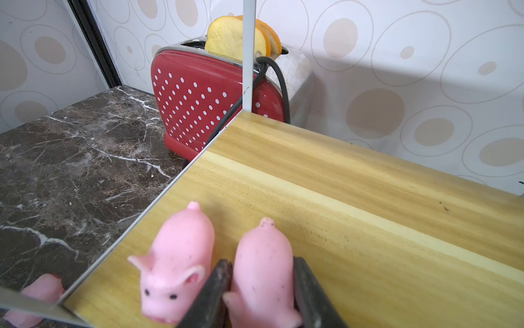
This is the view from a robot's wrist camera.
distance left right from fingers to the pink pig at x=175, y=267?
left: 3.8cm
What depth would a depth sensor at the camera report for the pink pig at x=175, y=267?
approx. 8.0cm
